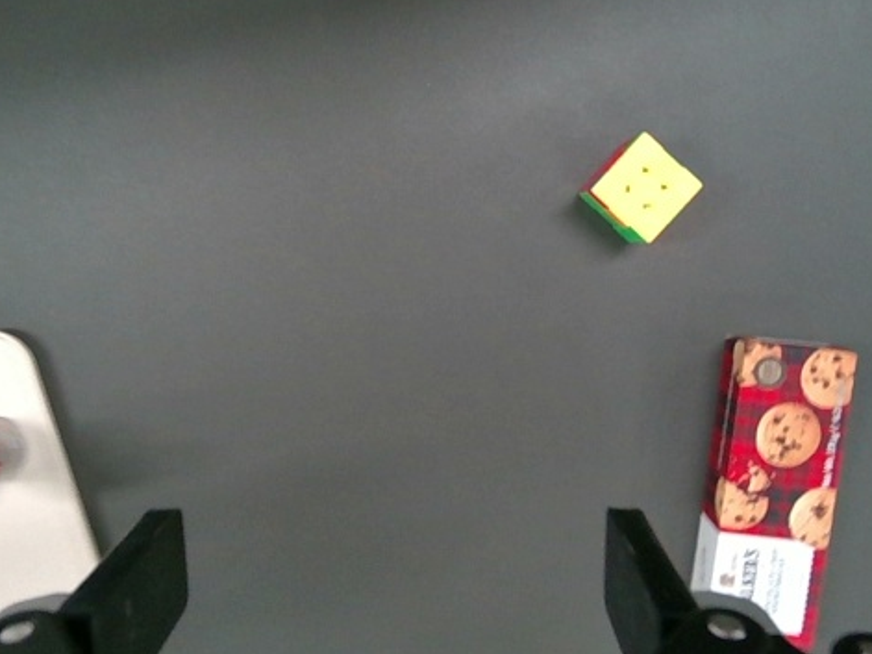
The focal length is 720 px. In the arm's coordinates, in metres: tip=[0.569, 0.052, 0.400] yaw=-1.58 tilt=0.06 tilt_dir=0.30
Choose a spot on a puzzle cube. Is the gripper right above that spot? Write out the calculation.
Puzzle cube: at (643, 188)
Where the gripper would land: (434, 309)
Error right in the image ~ 0.149 m
Error up in the image ~ 0.089 m
Image right, in the arm's axes = (cos(yaw), sin(yaw)) = (cos(-1.58), sin(-1.58)) = (-0.009, -1.000)
Image up, in the arm's axes = (-sin(yaw), cos(yaw)) = (1.000, -0.009)
Move = error right * image right + error up * image up = 0.149 * (-0.009, -1.000) + 0.089 * (1.000, -0.009) = (0.088, -0.150) m
Goal = tip + move = (0.569, 0.052) + (0.088, -0.150) = (0.657, -0.098) m
Length of the move = sqrt(0.088**2 + (-0.150)**2) = 0.174 m
Lined up (within 0.02 m)? 0.174 >= 0.02, so no
